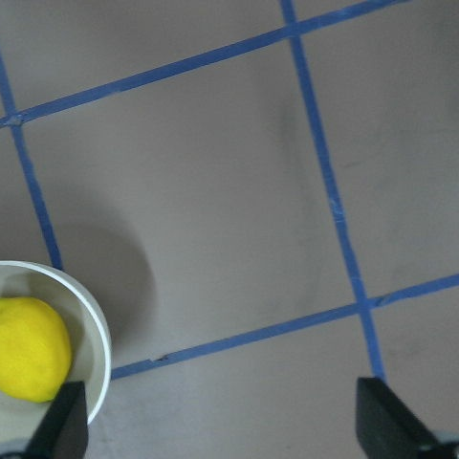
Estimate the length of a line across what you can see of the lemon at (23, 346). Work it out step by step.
Actual size ≈ 8.2 cm
Edges: (23, 297), (23, 399)
Apparent size = 399 − 297 = 102 px
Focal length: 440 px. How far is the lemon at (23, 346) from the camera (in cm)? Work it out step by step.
Depth = focal length × actual size ÷ apparent size = 440 × 8.2 ÷ 102 = 35.4 cm
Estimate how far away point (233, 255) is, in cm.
38.1
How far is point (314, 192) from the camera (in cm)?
37.2
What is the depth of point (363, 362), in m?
0.388
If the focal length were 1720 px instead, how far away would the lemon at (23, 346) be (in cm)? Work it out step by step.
Depth = focal length × actual size ÷ apparent size = 1720 × 8.2 ÷ 102 = 138.3 cm
